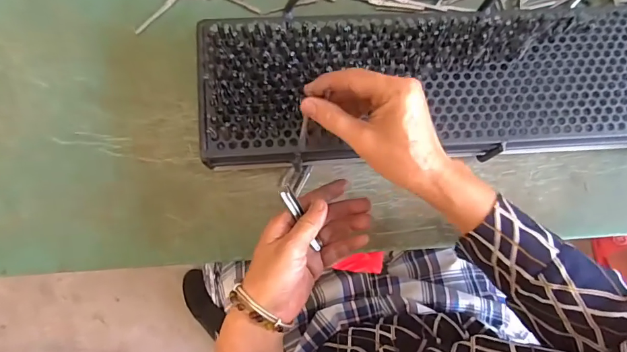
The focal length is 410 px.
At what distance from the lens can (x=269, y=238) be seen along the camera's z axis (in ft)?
1.188

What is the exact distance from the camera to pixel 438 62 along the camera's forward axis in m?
0.426

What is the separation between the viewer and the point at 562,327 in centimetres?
31.2

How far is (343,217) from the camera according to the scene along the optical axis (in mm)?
398

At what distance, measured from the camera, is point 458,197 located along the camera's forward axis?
31.5 centimetres

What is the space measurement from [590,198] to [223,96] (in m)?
0.441

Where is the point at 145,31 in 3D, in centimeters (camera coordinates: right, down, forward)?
(-19.2, -16.4, 50.0)

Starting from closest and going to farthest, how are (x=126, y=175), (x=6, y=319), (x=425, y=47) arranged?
(x=425, y=47) → (x=126, y=175) → (x=6, y=319)

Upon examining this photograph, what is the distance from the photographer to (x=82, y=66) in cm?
49.0

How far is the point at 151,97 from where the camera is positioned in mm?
490

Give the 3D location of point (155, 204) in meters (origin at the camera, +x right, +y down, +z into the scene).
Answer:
(-0.172, 0.032, 0.459)

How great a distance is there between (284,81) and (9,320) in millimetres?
1069

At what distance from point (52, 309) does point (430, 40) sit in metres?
1.061

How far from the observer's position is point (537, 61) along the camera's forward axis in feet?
1.433

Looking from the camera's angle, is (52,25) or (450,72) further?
(52,25)

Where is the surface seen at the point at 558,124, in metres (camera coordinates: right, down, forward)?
(0.256, -0.052, 0.423)

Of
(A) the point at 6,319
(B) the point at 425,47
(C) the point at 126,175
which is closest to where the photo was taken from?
(B) the point at 425,47

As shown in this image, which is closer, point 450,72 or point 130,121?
point 450,72

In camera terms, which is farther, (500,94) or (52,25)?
(52,25)

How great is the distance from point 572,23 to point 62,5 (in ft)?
1.842

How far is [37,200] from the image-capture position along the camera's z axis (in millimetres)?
460

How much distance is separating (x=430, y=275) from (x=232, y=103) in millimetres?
317

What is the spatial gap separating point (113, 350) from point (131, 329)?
7.1 cm
